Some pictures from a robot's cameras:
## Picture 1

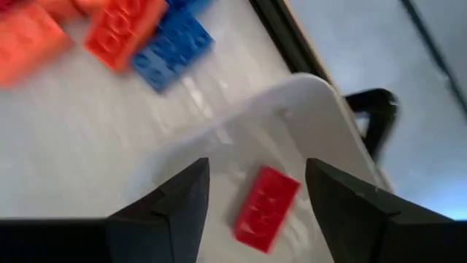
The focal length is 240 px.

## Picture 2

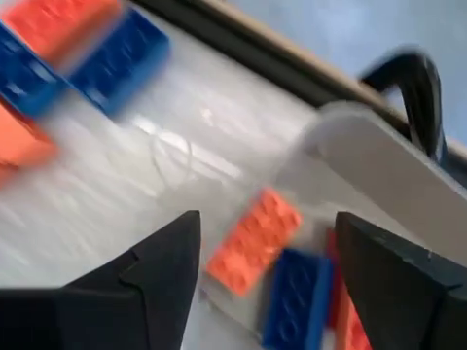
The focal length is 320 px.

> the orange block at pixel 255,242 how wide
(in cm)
3 cm.
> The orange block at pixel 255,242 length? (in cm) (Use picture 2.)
6 cm.
